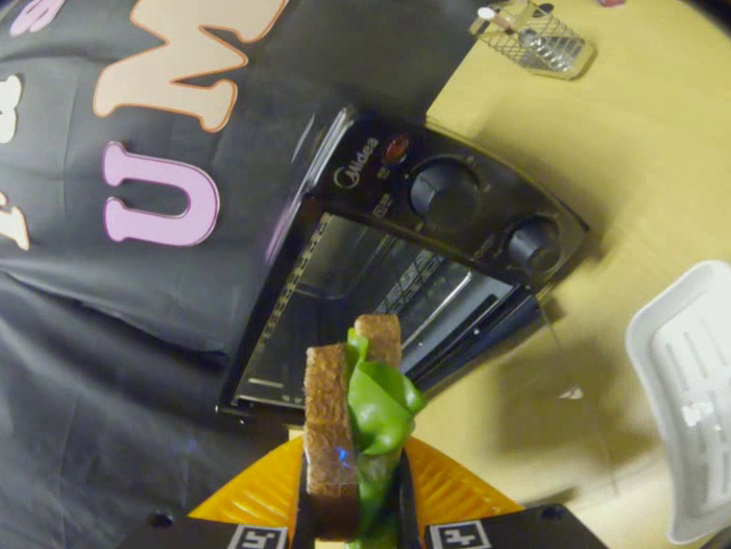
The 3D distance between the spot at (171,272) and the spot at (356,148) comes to 828 millimetres.
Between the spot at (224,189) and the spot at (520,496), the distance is 727 millimetres.
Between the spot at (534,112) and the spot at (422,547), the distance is 435 millimetres.
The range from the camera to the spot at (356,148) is 142 millimetres.
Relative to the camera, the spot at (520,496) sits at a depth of 181 millimetres.
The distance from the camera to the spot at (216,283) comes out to 839 millimetres.
